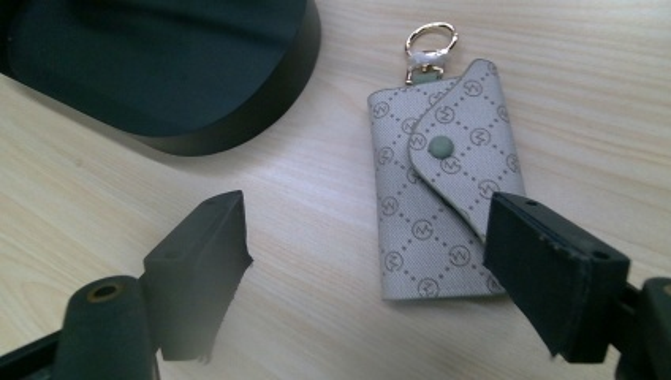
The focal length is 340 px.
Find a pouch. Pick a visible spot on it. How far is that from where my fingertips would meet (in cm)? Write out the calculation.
Where the fingertips would meet: at (361, 216), depth: about 11.2 cm
Pouch: at (447, 190), depth: about 13.9 cm
Ahead = object depth - fingertip depth = 13.9 - 11.2 = 2.7 cm
Right of the fingertips: about 3.7 cm
Down from the fingertips: about -0.8 cm
Total distance = sqrt(ahead^2 + right^2 + down^2) = sqrt(2.7^2 + 3.7^2 + (-0.8)^2) = 4.6 cm
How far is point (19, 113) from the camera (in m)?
0.259
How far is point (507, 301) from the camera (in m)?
0.148
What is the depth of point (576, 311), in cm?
6.3
